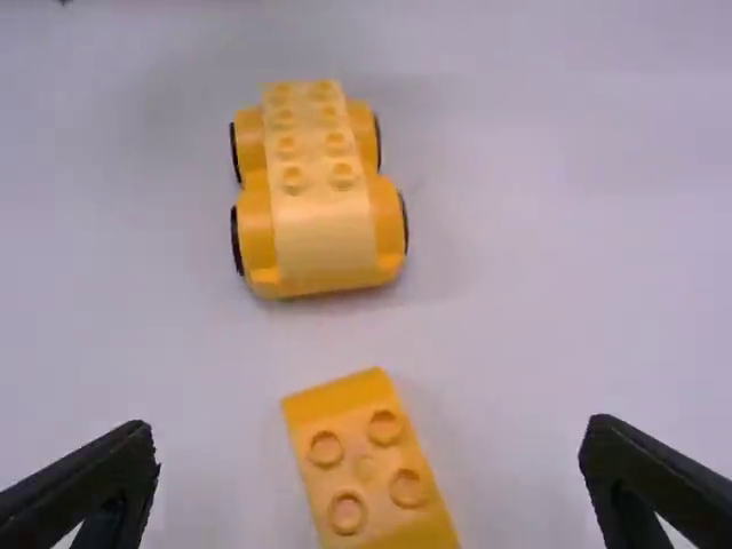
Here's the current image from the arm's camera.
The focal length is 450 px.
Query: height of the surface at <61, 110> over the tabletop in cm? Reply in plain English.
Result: Its height is 0.0 cm.
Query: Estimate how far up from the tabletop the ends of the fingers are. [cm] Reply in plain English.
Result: I'd estimate 4.6 cm.
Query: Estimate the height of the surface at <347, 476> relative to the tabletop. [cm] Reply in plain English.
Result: It's 2.1 cm up.
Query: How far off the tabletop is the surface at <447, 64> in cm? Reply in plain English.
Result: It's 0.0 cm up.
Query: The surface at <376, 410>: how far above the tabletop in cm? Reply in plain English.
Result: It's 2.2 cm up.
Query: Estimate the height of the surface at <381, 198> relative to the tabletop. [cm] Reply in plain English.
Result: It's 3.2 cm up.
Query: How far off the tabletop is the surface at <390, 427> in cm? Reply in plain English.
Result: It's 2.1 cm up.
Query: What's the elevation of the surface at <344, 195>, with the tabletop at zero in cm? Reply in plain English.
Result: Its height is 3.7 cm.
